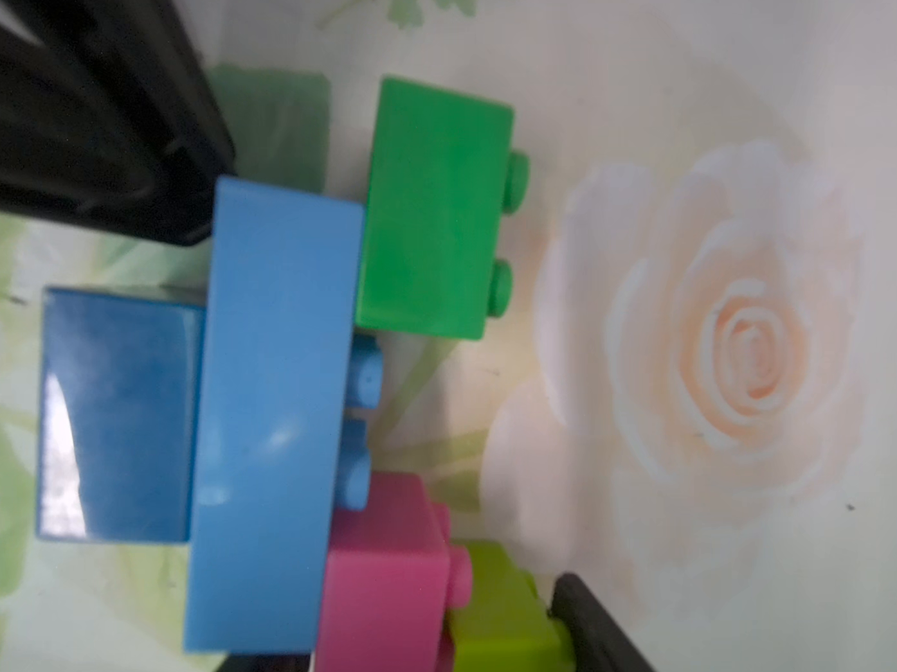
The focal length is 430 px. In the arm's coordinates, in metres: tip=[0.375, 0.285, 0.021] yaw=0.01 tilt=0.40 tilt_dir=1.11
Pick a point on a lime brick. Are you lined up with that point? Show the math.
Lime brick: at (501, 636)
Where the gripper would land: (435, 589)
Offset right in the image ≈ 0.009 m
Offset up in the image ≈ 0.003 m
Image right, in the arm's axes = (cos(yaw), sin(yaw)) = (cos(0.01), sin(0.01)) = (1.000, 0.010)
Image up, in the arm's axes = (-sin(yaw), cos(yaw)) = (-0.010, 1.000)
Move = offset right × image right + offset up × image up = 0.009 × (1.000, 0.010) + 0.003 × (-0.010, 1.000) = (0.009, 0.003) m
Goal = tip + move = (0.375, 0.285) + (0.009, 0.003) = (0.384, 0.288) m
Length of the move = √(0.009² + 0.003²) = 0.009 m
Lined up (within 0.02 m)? 0.009 < 0.02, so yes
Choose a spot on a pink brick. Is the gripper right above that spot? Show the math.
Pink brick: at (381, 601)
Where the gripper would land: (435, 589)
Offset right in the image ≈ -0.013 m
Offset up in the image ≈ 0.013 m (measured parallel to the ground, though from here the point appears below the landing spot)
Image right, in the arm's axes = (cos(yaw), sin(yaw)) = (cos(0.01), sin(0.01)) = (1.000, 0.010)
Image up, in the arm's axes = (-sin(yaw), cos(yaw)) = (-0.010, 1.000)
Move = offset right × image right + offset up × image up = -0.013 × (1.000, 0.010) + 0.013 × (-0.010, 1.000) = (-0.013, 0.013) m
Goal = tip + move = (0.375, 0.285) + (-0.013, 0.013) = (0.362, 0.298) m
Length of the move = √((-0.013)² + 0.013²) = 0.018 m
Lined up (within 0.02 m)? 0.018 < 0.02, so yes
